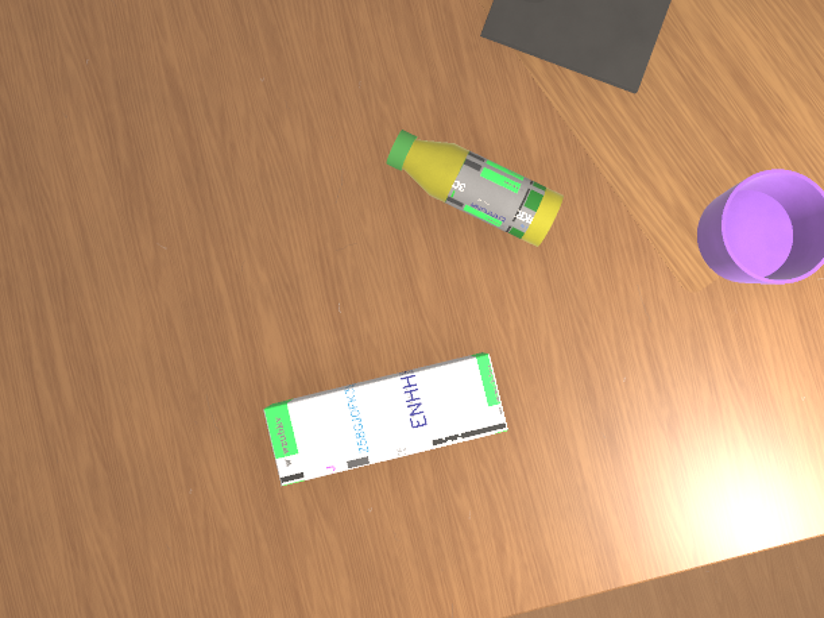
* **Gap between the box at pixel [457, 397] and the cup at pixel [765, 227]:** 8 inches
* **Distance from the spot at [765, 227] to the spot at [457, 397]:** 11 inches
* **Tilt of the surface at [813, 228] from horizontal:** 86°
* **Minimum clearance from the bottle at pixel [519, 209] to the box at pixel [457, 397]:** 4 inches
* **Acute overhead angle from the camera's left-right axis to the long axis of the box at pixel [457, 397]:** 14°
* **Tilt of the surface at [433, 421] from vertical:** 90°
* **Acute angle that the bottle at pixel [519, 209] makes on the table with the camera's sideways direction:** 26°
